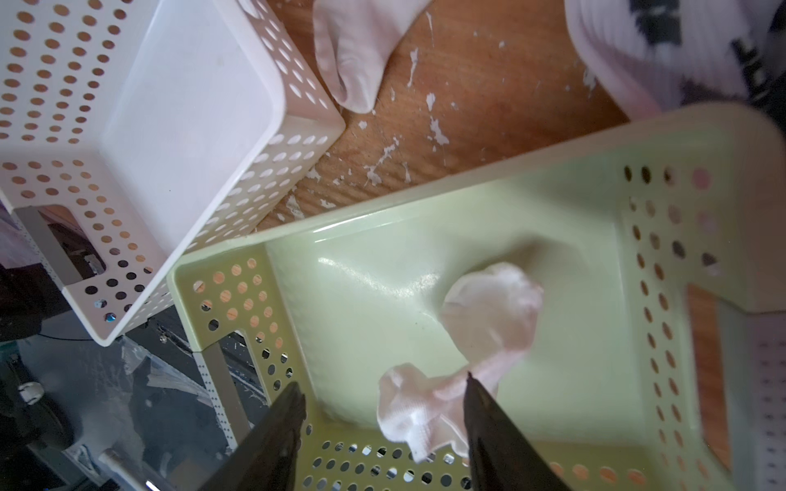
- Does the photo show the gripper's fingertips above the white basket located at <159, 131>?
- No.
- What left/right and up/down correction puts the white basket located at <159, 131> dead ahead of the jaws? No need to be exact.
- Left by 23 cm, then up by 5 cm.
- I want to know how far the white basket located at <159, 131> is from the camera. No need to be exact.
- 28 cm.
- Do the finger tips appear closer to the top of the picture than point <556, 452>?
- Yes.
